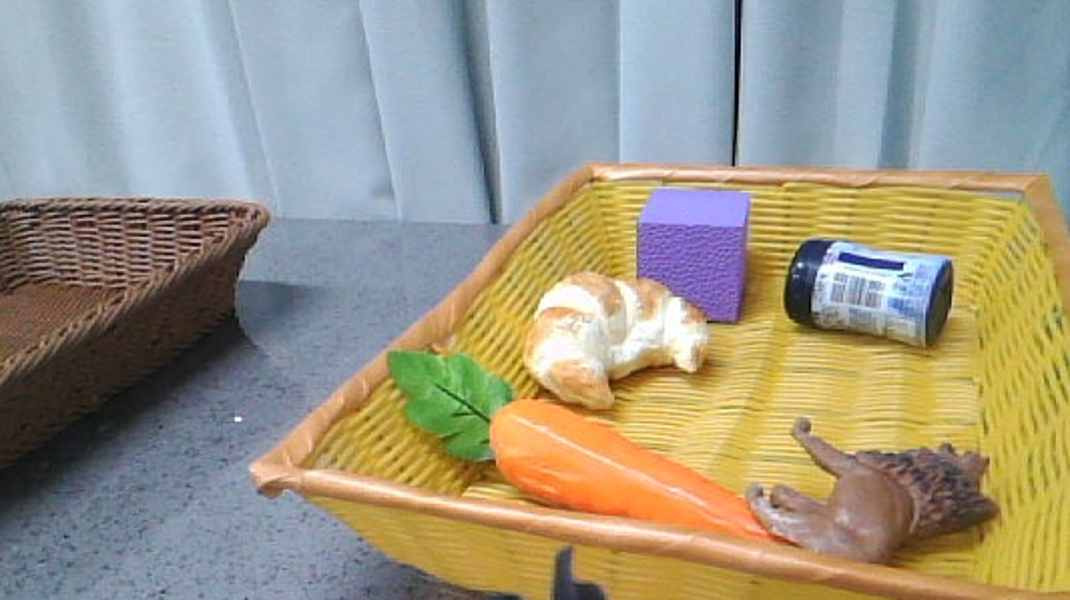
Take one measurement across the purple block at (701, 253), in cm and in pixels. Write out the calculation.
Real span ~ 5.9 cm
Endpoints: (639, 250), (745, 256)
Span in the image = sqrt((745 - 639)**2 + (256 - 250)**2) = 106 px
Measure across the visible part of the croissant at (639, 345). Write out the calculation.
Real span ~ 9.4 cm
Endpoints: (528, 333), (703, 353)
Span in the image = sqrt((703 - 528)**2 + (353 - 333)**2) = 176 px
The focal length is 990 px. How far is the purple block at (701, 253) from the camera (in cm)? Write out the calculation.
Distance from the camera = focal length * real span / span in the image = 990 * 5.9 / 106 = 55.1 cm
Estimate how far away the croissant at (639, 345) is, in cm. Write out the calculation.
Distance from the camera = focal length * real span / span in the image = 990 * 9.4 / 176 = 52.9 cm
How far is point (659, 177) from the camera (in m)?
0.63
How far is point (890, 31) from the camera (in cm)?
67.7
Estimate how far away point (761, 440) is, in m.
0.48
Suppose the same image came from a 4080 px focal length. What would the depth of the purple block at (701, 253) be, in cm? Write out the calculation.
Distance from the camera = focal length * real span / span in the image = 4080 * 5.9 / 106 = 227.1 cm
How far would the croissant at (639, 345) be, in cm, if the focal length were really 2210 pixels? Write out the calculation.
Distance from the camera = focal length * real span / span in the image = 2210 * 9.4 / 176 = 118.0 cm
